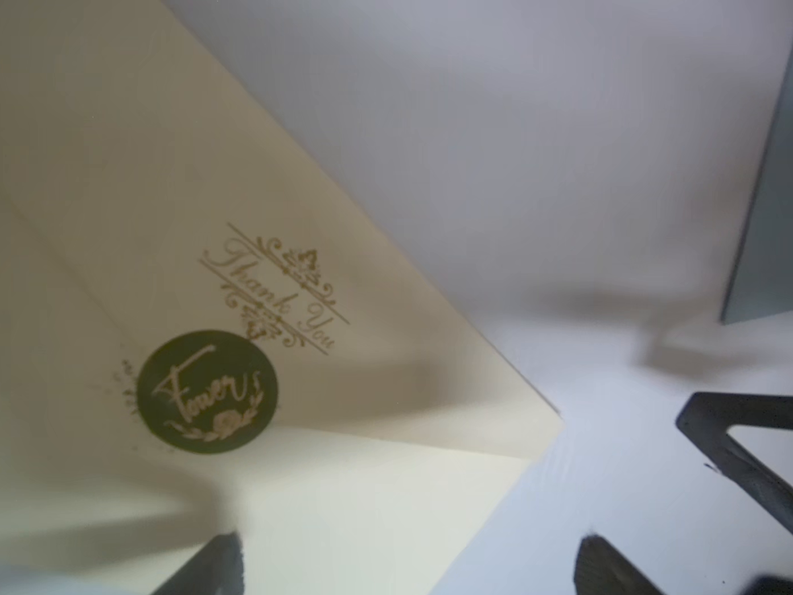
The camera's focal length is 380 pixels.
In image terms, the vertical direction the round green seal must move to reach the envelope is up.
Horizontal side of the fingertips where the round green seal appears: left
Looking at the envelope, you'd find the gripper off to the right in this shot.
